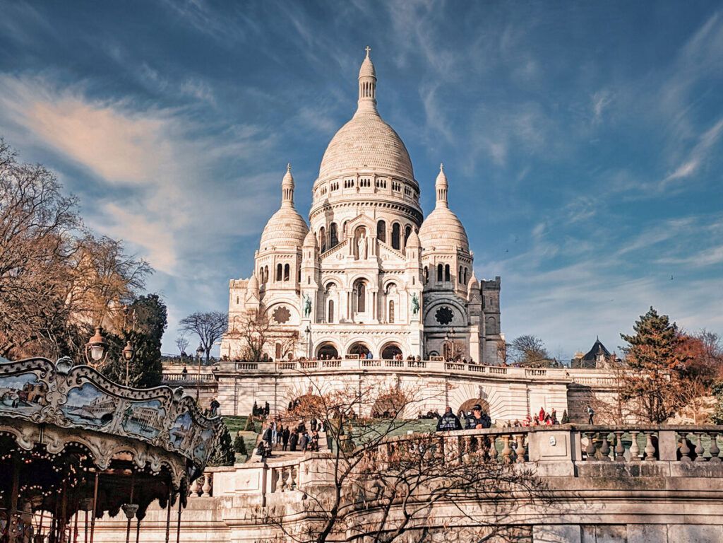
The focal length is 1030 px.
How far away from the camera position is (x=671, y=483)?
14.0 meters

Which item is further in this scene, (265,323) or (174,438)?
(265,323)

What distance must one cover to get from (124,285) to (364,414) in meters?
12.9

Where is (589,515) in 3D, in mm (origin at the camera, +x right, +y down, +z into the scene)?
(3129, 3343, 14156)

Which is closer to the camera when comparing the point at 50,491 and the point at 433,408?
the point at 50,491

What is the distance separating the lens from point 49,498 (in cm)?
1773

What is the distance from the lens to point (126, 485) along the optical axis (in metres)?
16.9

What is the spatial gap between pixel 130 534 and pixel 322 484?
4.43 meters

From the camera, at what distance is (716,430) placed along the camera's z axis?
1437 centimetres

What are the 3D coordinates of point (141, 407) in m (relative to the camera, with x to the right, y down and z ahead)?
(-2.89, 1.79, 13.54)

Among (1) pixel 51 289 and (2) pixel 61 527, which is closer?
(2) pixel 61 527

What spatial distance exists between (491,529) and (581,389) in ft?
144

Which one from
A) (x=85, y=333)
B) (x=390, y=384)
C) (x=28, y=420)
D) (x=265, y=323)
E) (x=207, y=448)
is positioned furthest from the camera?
(x=265, y=323)

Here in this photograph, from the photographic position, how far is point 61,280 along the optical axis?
3684cm

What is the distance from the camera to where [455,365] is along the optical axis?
54.8m

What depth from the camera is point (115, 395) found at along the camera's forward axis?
13.1m

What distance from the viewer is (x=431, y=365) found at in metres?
54.2

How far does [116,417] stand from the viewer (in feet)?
43.4

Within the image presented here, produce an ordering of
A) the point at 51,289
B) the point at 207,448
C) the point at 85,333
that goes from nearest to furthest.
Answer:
the point at 207,448, the point at 51,289, the point at 85,333

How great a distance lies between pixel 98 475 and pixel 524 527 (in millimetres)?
6155

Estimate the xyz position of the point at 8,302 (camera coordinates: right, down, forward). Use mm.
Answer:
(-10956, 954, 32000)

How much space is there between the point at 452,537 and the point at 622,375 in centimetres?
3946

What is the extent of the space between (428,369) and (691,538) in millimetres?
39759
